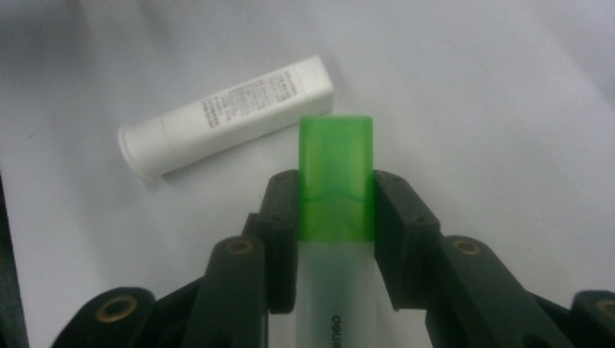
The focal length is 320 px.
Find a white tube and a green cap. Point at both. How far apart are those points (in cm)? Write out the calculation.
White tube: at (166, 141), depth ≈ 12.7 cm
Green cap: at (335, 163), depth ≈ 8.1 cm
Gap in the image plane ≈ 6.5 cm
Depth gap = 12.7 − 8.1 = 4.6 cm
Total distance = √(gap in the image plane² + depth gap²) = √(6.5² + 4.6²) = 8.0 cm
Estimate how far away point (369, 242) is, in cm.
8.2
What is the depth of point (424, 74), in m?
0.147
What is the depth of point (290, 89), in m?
0.129
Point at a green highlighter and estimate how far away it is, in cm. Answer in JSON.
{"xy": [335, 302], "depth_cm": 7.9}
